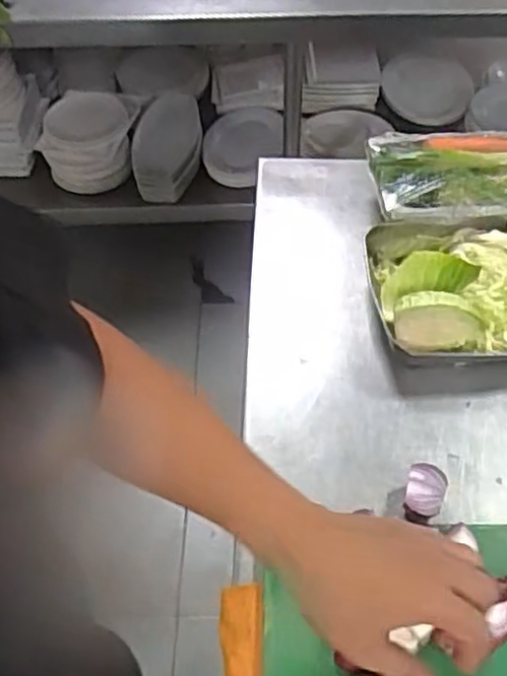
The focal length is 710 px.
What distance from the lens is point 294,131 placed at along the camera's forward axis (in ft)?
5.46

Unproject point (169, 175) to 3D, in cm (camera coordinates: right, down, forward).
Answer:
(-19.7, -38.7, 167.7)

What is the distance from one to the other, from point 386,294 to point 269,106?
1.20 m

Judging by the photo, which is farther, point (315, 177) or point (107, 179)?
point (107, 179)

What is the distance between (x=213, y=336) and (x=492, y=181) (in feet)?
4.27

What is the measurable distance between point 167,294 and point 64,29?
0.90 meters

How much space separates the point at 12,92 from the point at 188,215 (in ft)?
1.82

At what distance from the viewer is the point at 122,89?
1.91 metres

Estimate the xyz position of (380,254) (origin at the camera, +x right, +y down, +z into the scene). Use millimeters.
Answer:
(152, -101, 840)

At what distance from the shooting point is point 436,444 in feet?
2.28

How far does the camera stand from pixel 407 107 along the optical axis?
6.057 ft

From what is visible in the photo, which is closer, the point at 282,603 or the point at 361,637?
the point at 361,637

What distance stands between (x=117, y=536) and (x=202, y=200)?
2.562 ft

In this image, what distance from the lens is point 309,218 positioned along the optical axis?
917 millimetres

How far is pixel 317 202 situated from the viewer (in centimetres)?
93.4

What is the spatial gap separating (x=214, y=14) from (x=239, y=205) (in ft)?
1.70

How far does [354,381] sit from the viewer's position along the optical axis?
29.51 inches

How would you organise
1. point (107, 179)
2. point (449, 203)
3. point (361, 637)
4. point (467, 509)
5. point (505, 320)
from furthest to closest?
point (107, 179) > point (449, 203) > point (505, 320) > point (467, 509) > point (361, 637)

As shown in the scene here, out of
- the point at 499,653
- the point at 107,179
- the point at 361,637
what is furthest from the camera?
the point at 107,179

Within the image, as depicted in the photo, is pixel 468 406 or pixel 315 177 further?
pixel 315 177

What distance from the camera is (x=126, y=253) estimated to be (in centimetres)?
204.0

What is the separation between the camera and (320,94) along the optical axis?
1.83 meters

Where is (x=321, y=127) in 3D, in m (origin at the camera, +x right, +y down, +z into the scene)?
(0.174, -0.535, 1.779)
